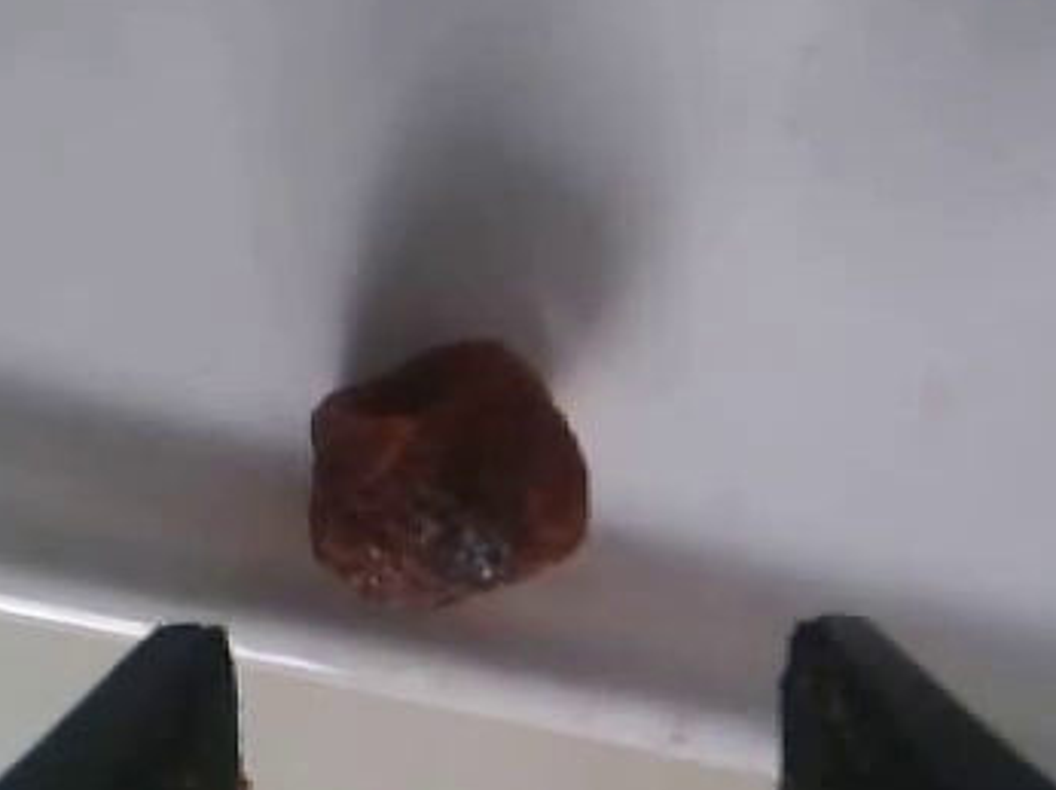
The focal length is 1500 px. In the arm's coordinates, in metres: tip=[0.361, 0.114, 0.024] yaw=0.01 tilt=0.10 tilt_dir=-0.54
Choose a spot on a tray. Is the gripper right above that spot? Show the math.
Tray: pixel (914, 59)
Where the gripper would land: (497, 612)
Error right in the picture ≈ 0.040 m
Error up in the picture ≈ 0.046 m
Picture right, in the arm's axes = (cos(yaw), sin(yaw)) = (cos(0.01), sin(0.01)) = (1.000, 0.010)
Picture up, in the arm's axes = (-sin(yaw), cos(yaw)) = (-0.010, 1.000)
Move = error right × picture right + error up × picture up = 0.040 × (1.000, 0.010) + 0.046 × (-0.010, 1.000) = (0.040, 0.046) m
Goal = tip + move = (0.361, 0.114) + (0.040, 0.046) = (0.401, 0.160) m
Length of the move = √(0.040² + 0.046²) = 0.061 m
Lined up (within 0.02 m)? 0.061 ≥ 0.02, so no
